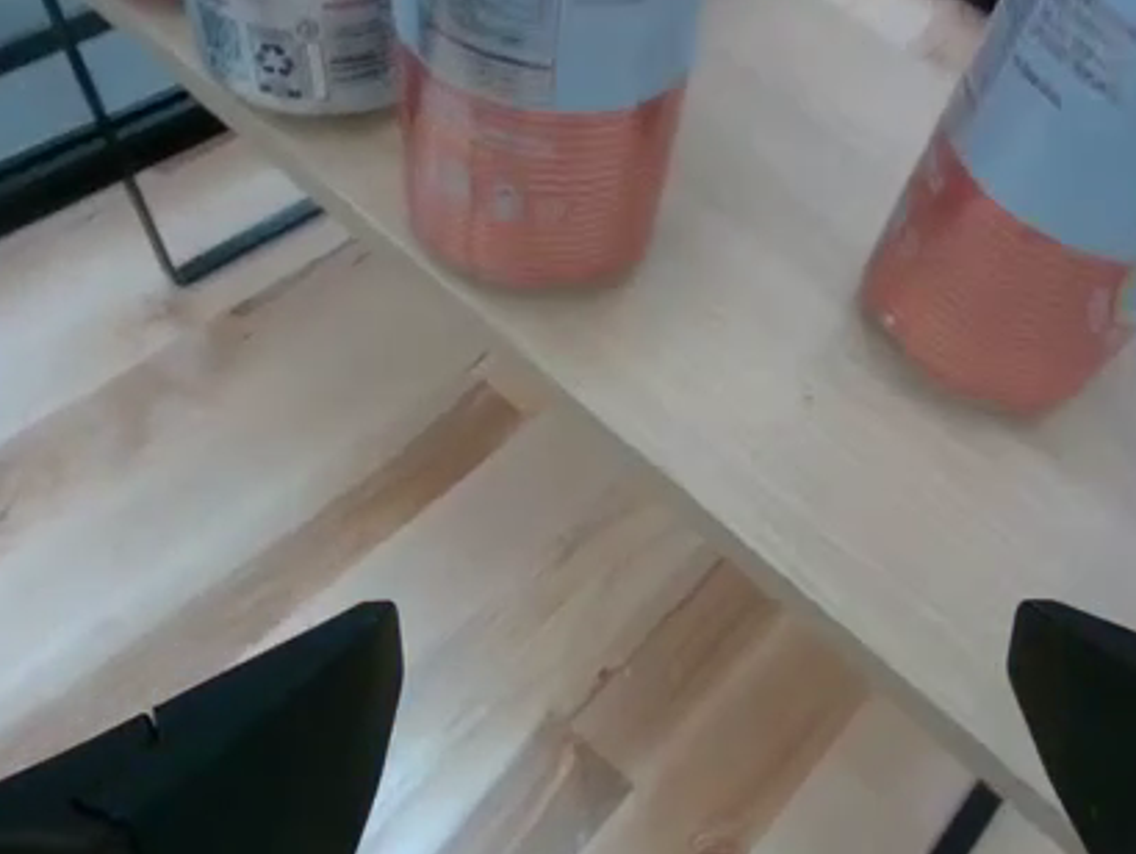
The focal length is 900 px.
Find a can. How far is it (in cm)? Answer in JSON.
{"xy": [541, 59], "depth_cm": 16.5}
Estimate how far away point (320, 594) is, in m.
0.33
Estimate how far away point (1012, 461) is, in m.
0.22
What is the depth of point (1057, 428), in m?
0.23
